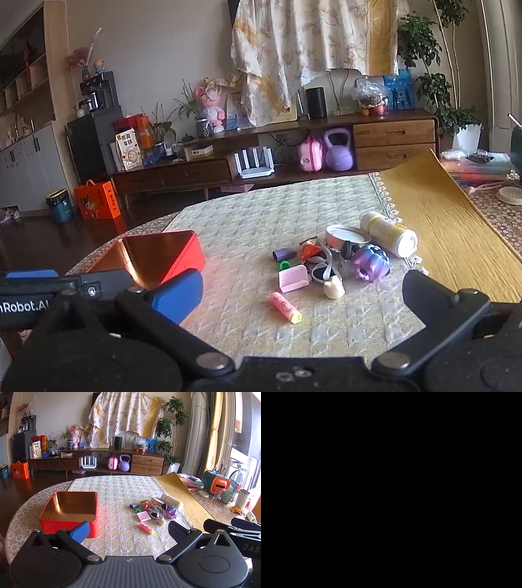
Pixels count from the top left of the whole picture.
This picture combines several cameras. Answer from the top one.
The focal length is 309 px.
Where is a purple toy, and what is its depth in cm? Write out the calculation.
Position in the image: (371, 263)
Endpoints: (362, 247), (379, 280)
Size in pixels = √((379 - 362)² + (280 - 247)²) = 37 px
Actual size ≈ 5.1 cm
Depth = focal length × actual size / size in pixels = 309 × 5.1 / 37 = 42.6 cm
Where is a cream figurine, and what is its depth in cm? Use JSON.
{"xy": [334, 288], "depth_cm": 38.9}
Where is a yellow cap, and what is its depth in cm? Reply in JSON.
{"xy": [296, 318], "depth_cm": 36.7}
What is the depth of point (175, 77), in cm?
216.9
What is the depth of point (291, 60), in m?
1.888
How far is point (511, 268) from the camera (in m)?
0.377
